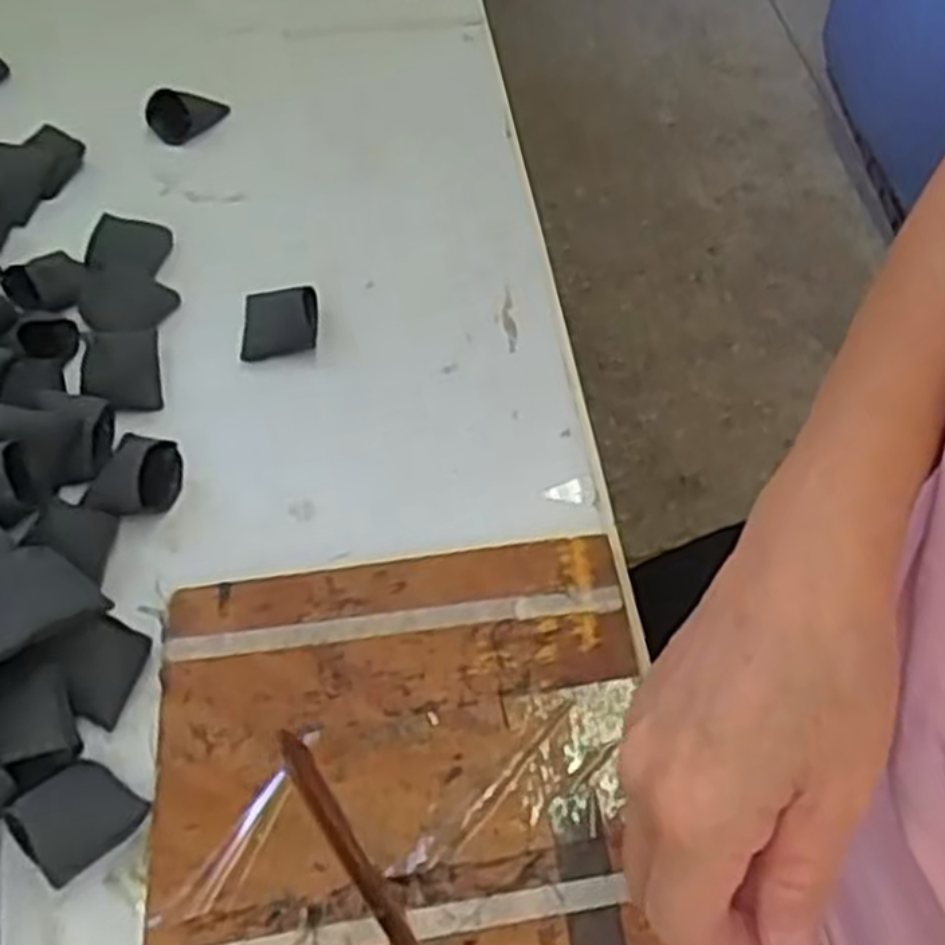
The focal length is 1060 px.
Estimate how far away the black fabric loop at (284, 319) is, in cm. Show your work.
Edge pixels: (243, 326), (318, 326)
Actual size ≈ 3.7 cm
Size in the image = 318 - 243 = 75 px
Distance = focal length * actual size / size in the image = 1060 * 3.7 / 75 = 52.3 cm
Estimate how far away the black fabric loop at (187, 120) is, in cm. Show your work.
Edge pixels: (144, 112), (229, 112)
Actual size ≈ 4.9 cm
Size in the image = 229 - 144 = 85 px
Distance = focal length * actual size / size in the image = 1060 * 4.9 / 85 = 61.1 cm
